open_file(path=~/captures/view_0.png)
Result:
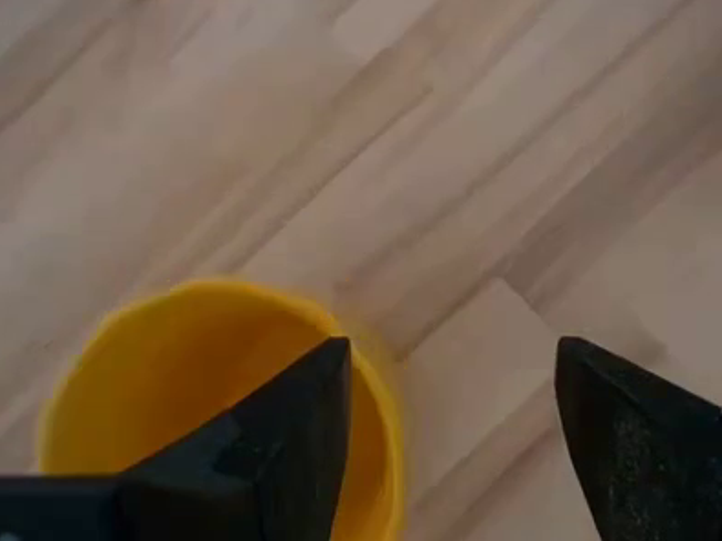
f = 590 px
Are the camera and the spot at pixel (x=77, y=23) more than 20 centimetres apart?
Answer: yes
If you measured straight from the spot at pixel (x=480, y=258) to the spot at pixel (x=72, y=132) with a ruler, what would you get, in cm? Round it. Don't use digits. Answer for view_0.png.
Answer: seventeen centimetres
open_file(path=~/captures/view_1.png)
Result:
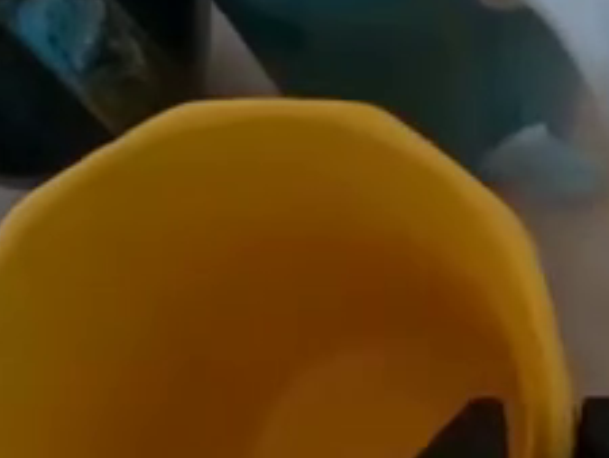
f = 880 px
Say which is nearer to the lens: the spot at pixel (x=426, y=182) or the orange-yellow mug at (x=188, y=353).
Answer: the spot at pixel (x=426, y=182)
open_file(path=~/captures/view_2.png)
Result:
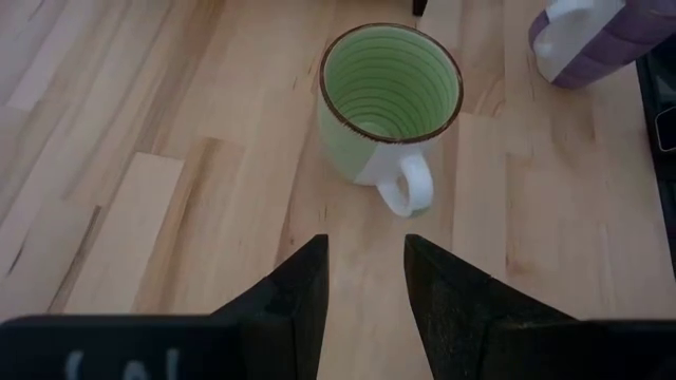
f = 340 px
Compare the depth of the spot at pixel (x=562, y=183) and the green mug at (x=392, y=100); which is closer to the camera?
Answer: the green mug at (x=392, y=100)
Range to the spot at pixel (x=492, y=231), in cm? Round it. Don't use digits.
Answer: twenty-nine centimetres
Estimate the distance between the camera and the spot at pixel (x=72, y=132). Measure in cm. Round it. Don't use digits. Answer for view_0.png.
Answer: twenty-five centimetres
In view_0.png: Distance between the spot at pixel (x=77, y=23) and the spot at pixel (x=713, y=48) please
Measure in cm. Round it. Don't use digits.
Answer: twenty-five centimetres
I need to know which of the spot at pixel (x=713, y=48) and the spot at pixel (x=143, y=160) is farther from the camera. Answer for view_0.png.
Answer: the spot at pixel (x=143, y=160)
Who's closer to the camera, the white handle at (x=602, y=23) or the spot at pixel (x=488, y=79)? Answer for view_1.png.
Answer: the white handle at (x=602, y=23)
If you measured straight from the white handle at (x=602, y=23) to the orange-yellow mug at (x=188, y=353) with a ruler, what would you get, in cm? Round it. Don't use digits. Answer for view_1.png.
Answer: eight centimetres
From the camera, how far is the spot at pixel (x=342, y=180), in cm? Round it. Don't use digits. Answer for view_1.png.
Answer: twelve centimetres
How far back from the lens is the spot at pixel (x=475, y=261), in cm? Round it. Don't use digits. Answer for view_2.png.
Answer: twenty-eight centimetres
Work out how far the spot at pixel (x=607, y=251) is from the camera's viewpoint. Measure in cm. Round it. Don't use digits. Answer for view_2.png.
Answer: thirty centimetres
